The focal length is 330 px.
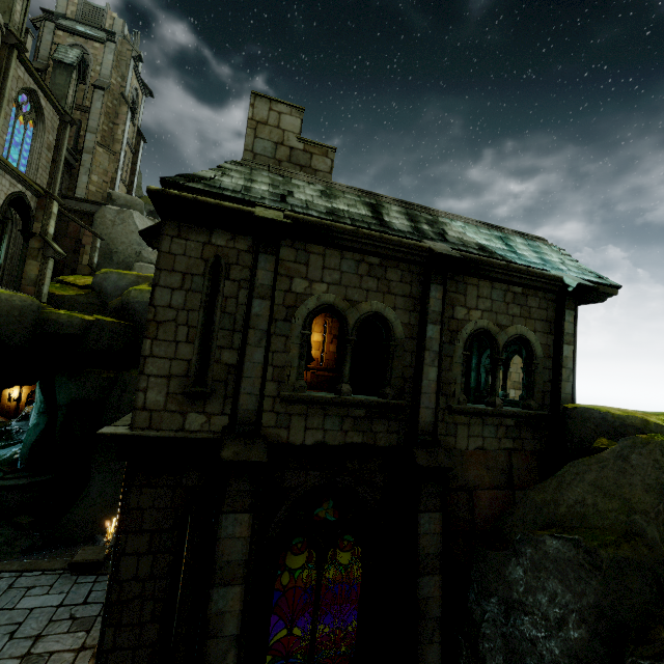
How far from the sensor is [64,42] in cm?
2605

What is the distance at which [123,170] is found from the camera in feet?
98.1

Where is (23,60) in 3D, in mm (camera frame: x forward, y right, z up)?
(18484, -17185, 15105)

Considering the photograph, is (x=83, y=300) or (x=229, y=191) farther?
(x=83, y=300)

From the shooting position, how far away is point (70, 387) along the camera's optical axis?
1620 centimetres

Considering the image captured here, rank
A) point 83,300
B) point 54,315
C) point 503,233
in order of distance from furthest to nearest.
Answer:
1. point 83,300
2. point 54,315
3. point 503,233

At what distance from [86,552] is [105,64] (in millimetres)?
34461

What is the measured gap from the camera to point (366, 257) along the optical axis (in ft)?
23.1

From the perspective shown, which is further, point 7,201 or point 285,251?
point 7,201

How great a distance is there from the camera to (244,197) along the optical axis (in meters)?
6.49

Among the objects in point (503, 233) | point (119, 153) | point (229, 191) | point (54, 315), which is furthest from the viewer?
point (119, 153)

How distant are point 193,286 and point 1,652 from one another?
9339mm

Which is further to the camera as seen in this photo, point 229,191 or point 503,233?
point 503,233

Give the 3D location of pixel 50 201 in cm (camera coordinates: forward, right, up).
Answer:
(1725, -1464, 677)

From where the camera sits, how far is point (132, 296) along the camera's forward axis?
59.3 ft

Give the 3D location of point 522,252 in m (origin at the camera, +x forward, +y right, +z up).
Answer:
(9.11, 5.22, 2.18)

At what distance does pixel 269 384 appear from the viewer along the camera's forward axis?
6.30 meters

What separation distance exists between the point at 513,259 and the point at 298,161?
19.5 feet

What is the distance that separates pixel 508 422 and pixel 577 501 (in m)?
2.17

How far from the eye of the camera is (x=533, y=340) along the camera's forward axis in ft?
26.9

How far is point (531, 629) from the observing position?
5309 millimetres

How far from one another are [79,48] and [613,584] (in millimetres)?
41606

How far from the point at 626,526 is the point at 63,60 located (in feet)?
118
